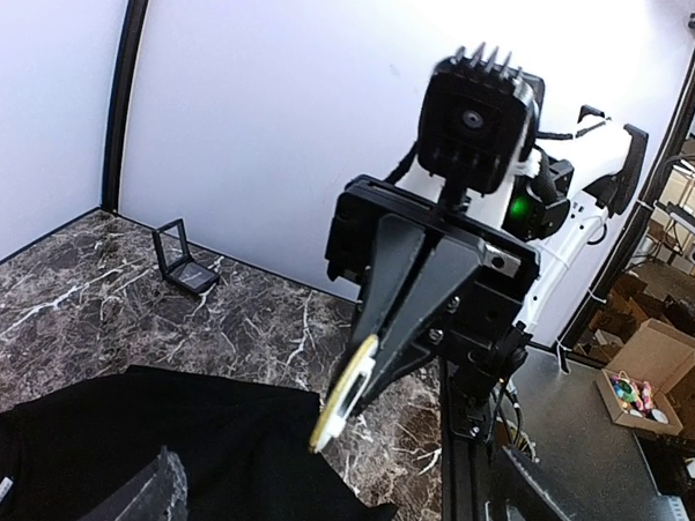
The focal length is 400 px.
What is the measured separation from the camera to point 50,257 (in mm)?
517

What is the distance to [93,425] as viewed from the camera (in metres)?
0.31

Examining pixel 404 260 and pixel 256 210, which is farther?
pixel 256 210

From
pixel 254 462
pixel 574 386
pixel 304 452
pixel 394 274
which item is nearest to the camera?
pixel 394 274

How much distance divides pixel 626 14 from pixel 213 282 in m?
0.83

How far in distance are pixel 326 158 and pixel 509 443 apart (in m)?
0.54

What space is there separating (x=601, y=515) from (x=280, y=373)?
1.642 feet

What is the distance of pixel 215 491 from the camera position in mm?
305

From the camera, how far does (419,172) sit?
0.610ft

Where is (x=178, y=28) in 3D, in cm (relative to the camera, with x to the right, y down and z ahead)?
(-31.0, -43.5, 60.5)

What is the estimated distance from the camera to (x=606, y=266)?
650 millimetres

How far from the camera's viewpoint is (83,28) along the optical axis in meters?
0.49

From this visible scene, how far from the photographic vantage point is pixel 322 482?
36.0 centimetres

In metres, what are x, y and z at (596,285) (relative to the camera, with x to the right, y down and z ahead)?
(0.483, 0.048, 0.667)

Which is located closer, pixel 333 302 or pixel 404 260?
pixel 404 260

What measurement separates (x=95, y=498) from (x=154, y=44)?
0.74 m

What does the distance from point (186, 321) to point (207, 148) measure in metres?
0.35

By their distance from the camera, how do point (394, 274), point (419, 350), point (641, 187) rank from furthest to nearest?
1. point (641, 187)
2. point (419, 350)
3. point (394, 274)

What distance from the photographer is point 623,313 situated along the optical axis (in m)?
2.74

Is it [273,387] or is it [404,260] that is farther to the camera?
[273,387]

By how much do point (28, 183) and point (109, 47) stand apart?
29.6cm

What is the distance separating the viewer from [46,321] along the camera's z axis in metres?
0.41

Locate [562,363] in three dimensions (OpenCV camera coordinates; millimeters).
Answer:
(439, 206, 708)
